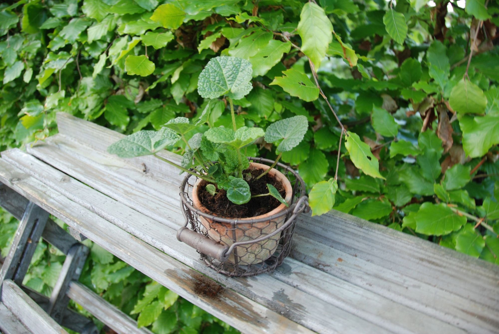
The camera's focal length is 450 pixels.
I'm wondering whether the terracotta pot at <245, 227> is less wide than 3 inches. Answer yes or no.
No

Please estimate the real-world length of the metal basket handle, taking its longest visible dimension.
6.1 inches

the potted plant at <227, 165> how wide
9.5 inches

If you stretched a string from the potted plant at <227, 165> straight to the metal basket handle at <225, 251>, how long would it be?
4.8 inches

